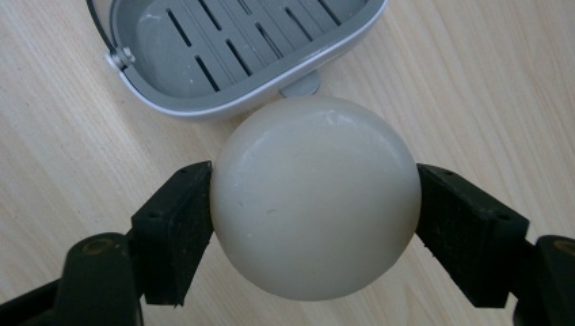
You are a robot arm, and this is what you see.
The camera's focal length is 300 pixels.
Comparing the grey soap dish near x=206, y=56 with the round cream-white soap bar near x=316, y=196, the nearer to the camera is the round cream-white soap bar.
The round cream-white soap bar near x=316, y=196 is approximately two inches in width.
